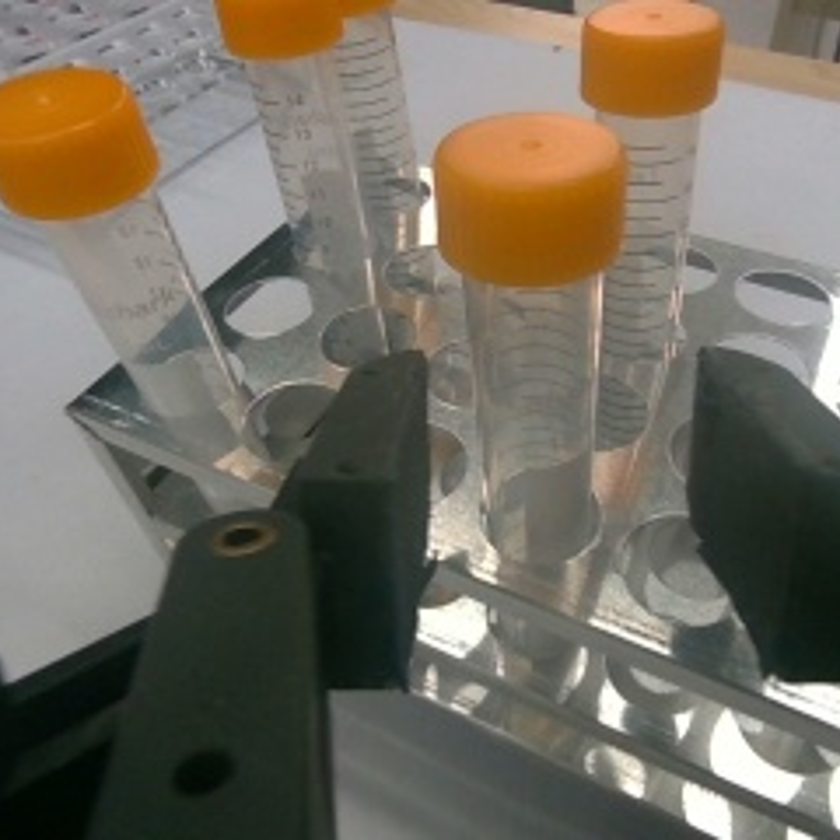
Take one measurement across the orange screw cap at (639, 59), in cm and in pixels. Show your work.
True size ≈ 1.9 cm
Edges: (582, 59), (719, 59)
Apparent size = 719 − 582 = 137 px
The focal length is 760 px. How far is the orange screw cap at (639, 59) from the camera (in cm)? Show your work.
Depth = focal length × true size / apparent size = 760 × 1.9 / 137 = 10.5 cm
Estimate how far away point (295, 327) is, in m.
0.147
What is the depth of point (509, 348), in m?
0.089
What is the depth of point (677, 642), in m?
0.093
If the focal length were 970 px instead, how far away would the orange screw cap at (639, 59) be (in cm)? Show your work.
Depth = focal length × true size / apparent size = 970 × 1.9 / 137 = 13.5 cm
